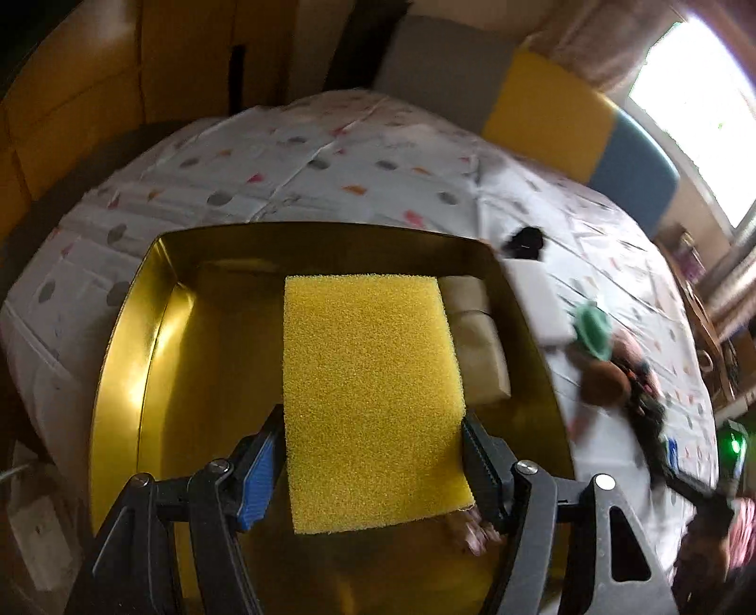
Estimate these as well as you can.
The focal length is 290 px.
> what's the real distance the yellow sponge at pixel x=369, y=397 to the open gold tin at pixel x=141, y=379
0.169 meters.
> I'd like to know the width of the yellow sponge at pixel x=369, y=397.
0.069 meters.
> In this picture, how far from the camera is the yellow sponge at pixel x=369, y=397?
0.105 meters.
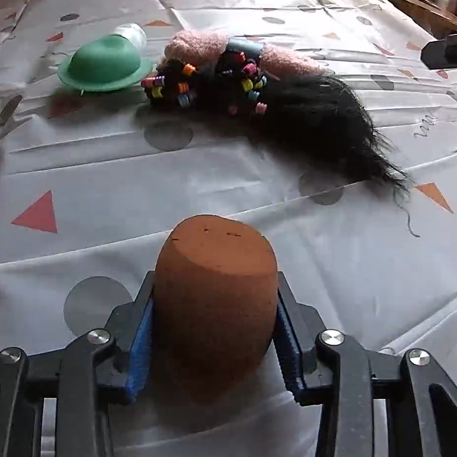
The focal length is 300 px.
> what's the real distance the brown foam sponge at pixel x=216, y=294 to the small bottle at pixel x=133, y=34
0.223 meters.
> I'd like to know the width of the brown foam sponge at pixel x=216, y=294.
0.039 meters.
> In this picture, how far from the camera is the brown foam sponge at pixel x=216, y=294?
0.085 meters.
